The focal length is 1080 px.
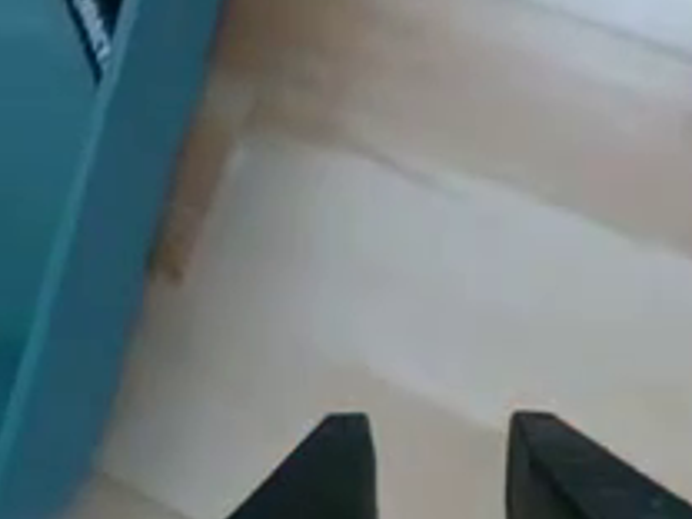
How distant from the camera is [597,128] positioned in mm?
204

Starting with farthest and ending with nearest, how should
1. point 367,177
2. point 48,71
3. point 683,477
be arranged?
point 48,71 > point 367,177 > point 683,477

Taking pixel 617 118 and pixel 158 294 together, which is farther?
pixel 158 294

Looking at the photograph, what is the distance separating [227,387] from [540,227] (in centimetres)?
7.2

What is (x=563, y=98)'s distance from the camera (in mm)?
207

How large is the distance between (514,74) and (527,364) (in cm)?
5.5

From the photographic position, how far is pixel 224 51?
0.231 meters

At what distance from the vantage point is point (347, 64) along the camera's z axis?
22.1 cm

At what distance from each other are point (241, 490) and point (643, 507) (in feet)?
0.499

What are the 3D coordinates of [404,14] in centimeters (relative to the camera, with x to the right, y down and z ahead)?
(1.2, -4.9, 21.8)

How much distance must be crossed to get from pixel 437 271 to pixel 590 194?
0.033 metres

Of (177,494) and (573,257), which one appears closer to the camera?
(573,257)

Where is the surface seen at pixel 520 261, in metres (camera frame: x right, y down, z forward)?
(0.033, 0.000, 0.208)

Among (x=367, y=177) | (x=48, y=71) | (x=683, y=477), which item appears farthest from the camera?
(x=48, y=71)

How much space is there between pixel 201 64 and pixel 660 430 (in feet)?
0.367

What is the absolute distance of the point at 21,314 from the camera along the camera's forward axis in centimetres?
24.1

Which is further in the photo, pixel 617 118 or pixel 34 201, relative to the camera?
pixel 34 201

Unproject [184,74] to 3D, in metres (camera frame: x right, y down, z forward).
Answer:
(-0.031, -0.035, 0.209)

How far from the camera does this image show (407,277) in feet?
0.705

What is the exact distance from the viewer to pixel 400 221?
21.6cm

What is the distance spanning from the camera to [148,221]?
0.214 meters

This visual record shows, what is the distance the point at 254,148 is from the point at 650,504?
0.156 m

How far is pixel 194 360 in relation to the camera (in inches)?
9.02
